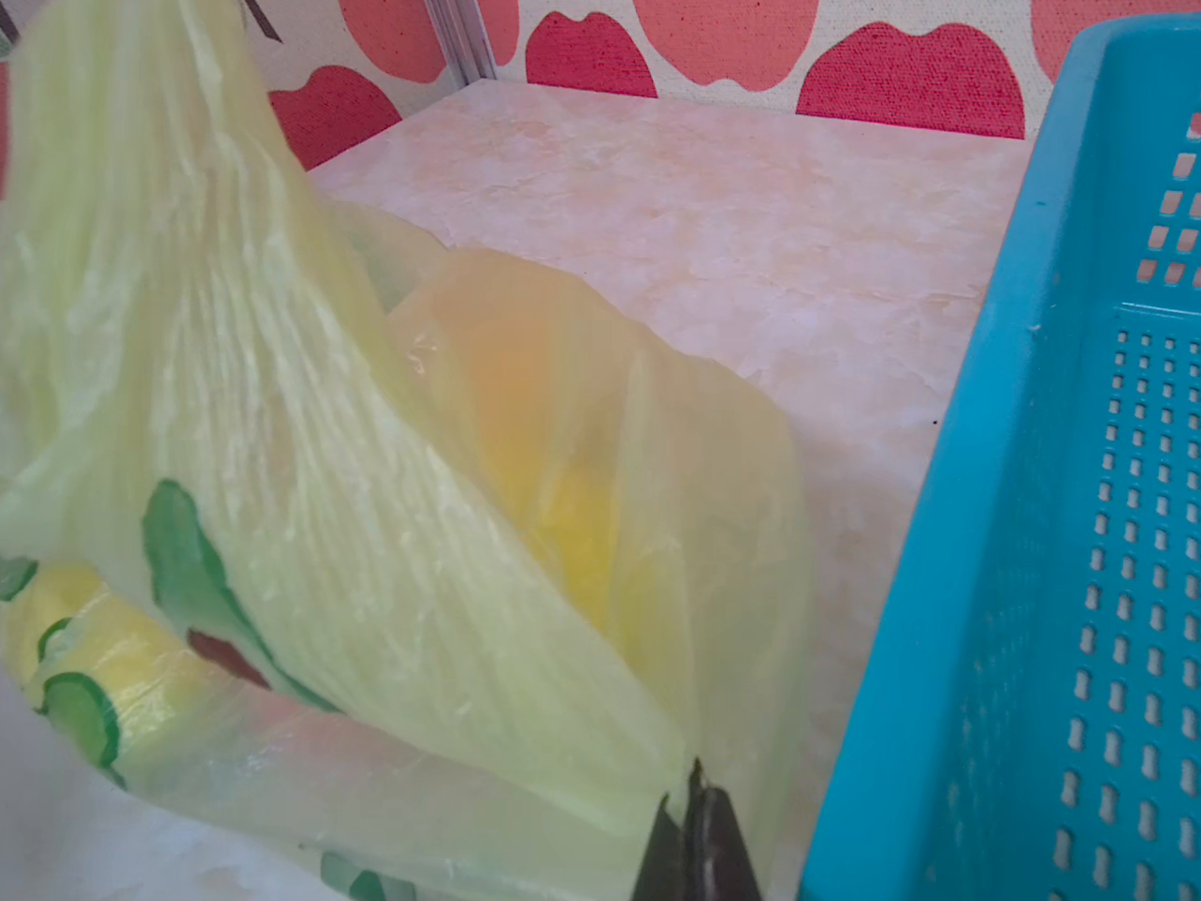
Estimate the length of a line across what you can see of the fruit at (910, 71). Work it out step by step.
Physical size ≈ 15.4 cm
Opposite edges: (815, 61), (1018, 84)
Apparent size = √((1018 - 815)² + (84 - 61)²) = 204 px
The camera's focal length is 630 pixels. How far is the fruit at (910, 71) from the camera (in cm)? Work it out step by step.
Distance = focal length · physical size / apparent size = 630 · 15.4 / 204 = 47.6 cm
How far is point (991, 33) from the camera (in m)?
0.43
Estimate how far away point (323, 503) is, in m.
0.09
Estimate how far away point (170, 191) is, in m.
0.09
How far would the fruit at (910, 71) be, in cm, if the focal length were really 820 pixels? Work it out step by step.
Distance = focal length · physical size / apparent size = 820 · 15.4 / 204 = 61.9 cm
